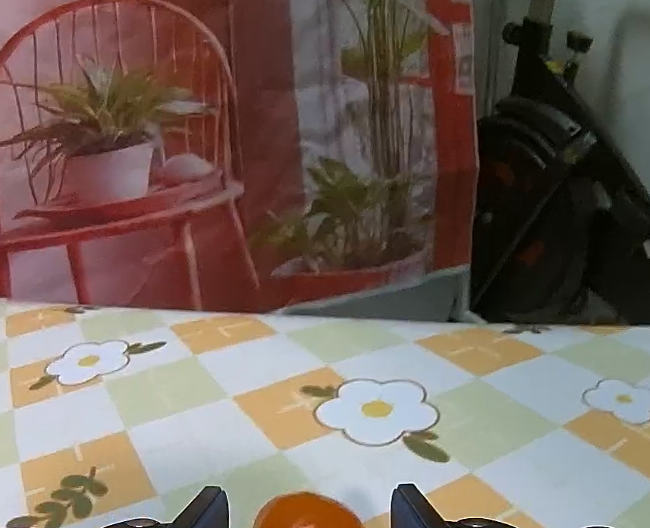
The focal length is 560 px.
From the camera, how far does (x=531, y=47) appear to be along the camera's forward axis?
3.488ft

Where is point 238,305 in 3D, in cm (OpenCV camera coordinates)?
(-15.6, 7.3, 101.5)

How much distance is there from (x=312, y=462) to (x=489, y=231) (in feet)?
3.63

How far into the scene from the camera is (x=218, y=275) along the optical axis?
0.98 m

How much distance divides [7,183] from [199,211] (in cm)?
32.4

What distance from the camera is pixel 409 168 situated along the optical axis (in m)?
1.09

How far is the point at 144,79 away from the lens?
32.68 inches

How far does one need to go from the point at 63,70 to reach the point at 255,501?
0.78 metres

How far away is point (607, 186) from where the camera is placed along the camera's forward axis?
0.99 metres

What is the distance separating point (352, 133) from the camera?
102.4 cm

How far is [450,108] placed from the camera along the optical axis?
1.09 m

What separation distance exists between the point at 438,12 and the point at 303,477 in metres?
1.03

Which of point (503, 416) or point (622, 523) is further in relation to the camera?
point (503, 416)

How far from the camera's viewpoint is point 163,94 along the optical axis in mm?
852

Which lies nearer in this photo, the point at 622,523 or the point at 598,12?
the point at 622,523

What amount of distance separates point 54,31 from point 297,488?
80.3 centimetres

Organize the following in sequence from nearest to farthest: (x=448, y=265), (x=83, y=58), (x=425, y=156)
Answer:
(x=83, y=58)
(x=425, y=156)
(x=448, y=265)

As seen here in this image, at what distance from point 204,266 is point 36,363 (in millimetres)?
642

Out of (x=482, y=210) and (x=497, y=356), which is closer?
(x=497, y=356)

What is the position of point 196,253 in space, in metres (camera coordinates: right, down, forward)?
(-0.217, -0.022, 0.951)

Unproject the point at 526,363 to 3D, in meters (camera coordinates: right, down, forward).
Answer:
(0.109, 0.051, 0.289)

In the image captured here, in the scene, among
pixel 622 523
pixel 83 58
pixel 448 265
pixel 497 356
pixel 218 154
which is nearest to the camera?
pixel 622 523

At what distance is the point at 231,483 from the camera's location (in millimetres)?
211
